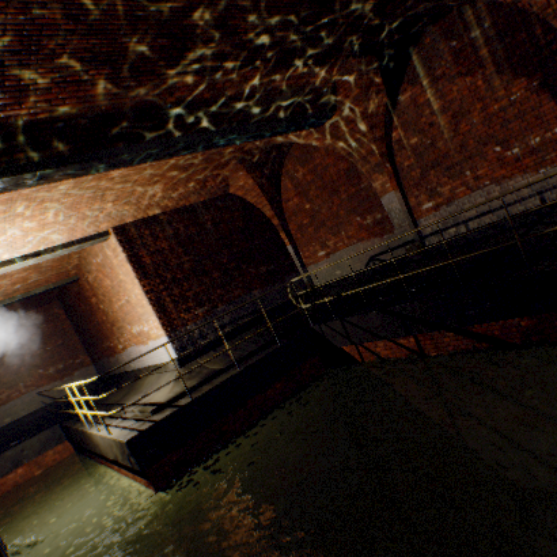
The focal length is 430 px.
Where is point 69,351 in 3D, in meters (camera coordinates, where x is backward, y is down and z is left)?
(-19.74, 3.15, 8.72)

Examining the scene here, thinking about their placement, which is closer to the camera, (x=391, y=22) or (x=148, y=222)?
(x=391, y=22)

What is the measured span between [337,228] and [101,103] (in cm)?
767

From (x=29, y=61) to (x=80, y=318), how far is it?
1485 cm

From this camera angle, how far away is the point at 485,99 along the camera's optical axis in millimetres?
8136

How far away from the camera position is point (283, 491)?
32.7 feet

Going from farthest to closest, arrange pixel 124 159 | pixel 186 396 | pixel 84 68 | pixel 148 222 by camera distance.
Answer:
pixel 148 222
pixel 186 396
pixel 124 159
pixel 84 68

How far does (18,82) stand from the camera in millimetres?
5171

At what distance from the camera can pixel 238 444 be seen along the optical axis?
9.02 meters

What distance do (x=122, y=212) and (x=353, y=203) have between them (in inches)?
231

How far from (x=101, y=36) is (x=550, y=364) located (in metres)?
7.73

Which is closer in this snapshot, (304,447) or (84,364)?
(304,447)

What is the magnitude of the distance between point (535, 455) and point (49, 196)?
10373mm

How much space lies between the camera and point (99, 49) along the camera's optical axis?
5.23 metres

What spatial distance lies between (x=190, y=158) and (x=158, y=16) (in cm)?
496

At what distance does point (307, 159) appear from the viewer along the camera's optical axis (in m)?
12.5

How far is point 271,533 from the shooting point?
958 centimetres

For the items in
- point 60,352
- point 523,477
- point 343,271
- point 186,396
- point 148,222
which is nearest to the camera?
point 523,477

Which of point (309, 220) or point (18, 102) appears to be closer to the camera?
point (18, 102)

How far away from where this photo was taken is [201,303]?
12446 mm

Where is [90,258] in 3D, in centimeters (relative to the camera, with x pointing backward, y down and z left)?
(-1408, -57, 559)

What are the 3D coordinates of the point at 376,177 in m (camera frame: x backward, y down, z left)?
(-10.51, -2.47, -2.46)

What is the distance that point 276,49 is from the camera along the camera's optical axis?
6815mm
